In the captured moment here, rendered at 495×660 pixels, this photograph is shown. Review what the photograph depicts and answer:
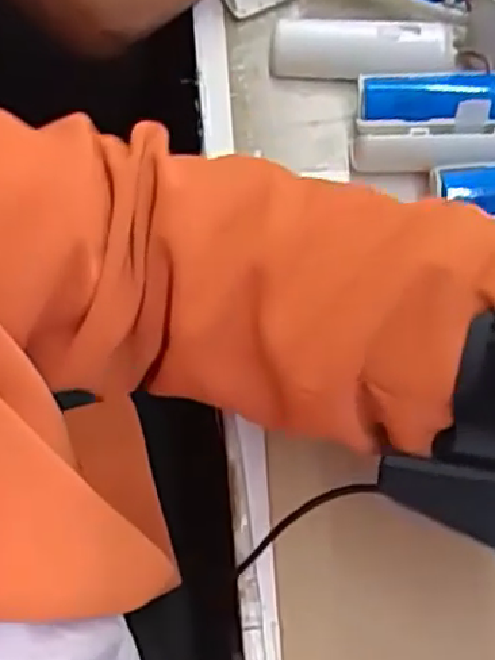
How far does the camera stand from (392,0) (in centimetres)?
46.3

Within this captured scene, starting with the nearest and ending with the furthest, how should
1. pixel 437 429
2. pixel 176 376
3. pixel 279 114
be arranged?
pixel 437 429
pixel 176 376
pixel 279 114

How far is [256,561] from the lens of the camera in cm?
35.2

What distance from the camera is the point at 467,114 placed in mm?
424

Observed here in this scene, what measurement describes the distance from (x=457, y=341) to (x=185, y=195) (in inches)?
4.18

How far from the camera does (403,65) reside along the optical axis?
452 mm

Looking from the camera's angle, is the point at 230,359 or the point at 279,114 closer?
the point at 230,359

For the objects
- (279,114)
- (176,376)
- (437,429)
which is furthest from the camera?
(279,114)

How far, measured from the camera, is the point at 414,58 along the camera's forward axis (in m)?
0.45

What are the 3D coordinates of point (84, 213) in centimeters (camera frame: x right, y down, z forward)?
(-5.5, -3.8, 28.4)

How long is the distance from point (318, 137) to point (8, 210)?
23.1 cm

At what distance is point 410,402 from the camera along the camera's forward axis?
0.933ft

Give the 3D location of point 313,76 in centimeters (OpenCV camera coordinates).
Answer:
(3.5, -13.4, 46.5)

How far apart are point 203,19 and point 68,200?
255 mm

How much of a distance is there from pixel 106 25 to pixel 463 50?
190 millimetres

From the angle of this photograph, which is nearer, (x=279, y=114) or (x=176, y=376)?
(x=176, y=376)

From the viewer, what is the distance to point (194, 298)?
0.975ft

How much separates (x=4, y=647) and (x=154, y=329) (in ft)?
0.44

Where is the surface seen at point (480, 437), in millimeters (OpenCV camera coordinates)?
(79, 37, 278)

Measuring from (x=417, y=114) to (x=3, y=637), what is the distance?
314mm

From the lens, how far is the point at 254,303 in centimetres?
29.1

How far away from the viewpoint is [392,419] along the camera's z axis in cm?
29.0
